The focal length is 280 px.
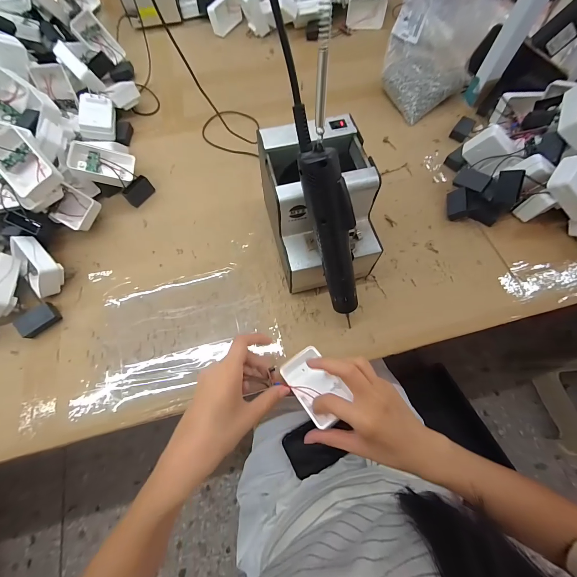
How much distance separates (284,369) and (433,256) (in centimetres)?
29.2

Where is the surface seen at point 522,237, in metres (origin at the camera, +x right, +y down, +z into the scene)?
(0.382, -0.083, 0.451)

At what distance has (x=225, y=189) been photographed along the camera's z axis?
0.503 metres

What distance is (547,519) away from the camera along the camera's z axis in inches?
10.95

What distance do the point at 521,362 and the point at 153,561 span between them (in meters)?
1.275

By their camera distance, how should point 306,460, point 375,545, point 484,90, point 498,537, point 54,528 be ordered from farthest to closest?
point 54,528 → point 484,90 → point 306,460 → point 375,545 → point 498,537

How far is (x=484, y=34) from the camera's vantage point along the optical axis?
0.528 m

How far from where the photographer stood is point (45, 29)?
0.603 meters

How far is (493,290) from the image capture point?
0.416 m

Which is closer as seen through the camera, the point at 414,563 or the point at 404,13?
the point at 414,563

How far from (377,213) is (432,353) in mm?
1033

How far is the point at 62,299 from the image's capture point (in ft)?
1.374

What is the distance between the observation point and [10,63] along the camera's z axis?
0.476m

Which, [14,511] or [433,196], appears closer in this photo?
[433,196]

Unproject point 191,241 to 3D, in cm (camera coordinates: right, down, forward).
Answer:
(-16.0, -7.7, 45.7)

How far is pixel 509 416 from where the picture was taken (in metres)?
1.048

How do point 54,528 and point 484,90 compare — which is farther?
point 54,528

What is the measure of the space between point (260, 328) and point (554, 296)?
43.3 centimetres

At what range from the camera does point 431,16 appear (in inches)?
20.09

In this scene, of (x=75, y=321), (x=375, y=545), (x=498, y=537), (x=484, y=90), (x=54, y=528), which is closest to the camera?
(x=498, y=537)

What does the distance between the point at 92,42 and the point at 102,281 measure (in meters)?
0.568

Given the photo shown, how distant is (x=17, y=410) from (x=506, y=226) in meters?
0.762

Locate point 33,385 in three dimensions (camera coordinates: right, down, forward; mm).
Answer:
(-345, 131, 375)
